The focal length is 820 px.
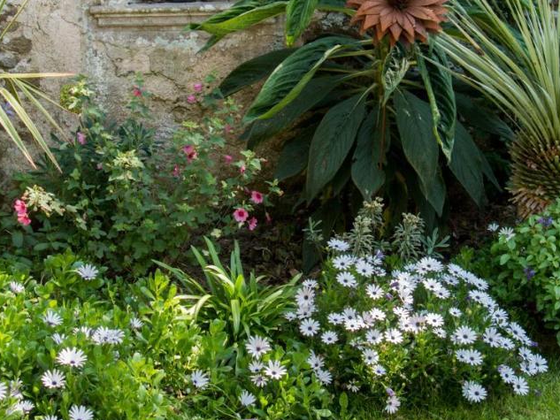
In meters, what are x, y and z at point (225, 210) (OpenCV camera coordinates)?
(-0.25, 0.00, 3.73)

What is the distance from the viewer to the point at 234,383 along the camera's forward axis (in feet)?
8.55

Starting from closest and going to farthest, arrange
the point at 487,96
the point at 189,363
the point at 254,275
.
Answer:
1. the point at 189,363
2. the point at 254,275
3. the point at 487,96

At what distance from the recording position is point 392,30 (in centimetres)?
311

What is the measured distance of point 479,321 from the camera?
2.89m

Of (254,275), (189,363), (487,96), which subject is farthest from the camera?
(487,96)

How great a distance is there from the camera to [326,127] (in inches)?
132

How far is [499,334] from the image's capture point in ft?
9.46

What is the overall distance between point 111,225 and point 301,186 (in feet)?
3.39

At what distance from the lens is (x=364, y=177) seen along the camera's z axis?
3.29 meters

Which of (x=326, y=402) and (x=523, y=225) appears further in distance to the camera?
(x=523, y=225)

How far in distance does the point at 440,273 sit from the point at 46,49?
2.16m

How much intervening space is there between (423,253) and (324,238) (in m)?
0.41

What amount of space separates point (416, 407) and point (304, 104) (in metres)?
1.34

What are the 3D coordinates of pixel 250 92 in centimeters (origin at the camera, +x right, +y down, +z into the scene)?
(-14, -58, 399)

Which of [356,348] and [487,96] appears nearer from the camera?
[356,348]

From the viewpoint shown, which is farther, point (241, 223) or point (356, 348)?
point (241, 223)

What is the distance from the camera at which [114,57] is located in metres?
3.89

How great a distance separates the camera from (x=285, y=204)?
389 cm

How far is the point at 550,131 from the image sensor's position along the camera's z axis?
3.32 metres

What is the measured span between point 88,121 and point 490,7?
6.06ft

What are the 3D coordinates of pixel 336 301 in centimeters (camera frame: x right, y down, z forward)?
(19, 31, 288)

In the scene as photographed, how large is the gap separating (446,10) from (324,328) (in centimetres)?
132
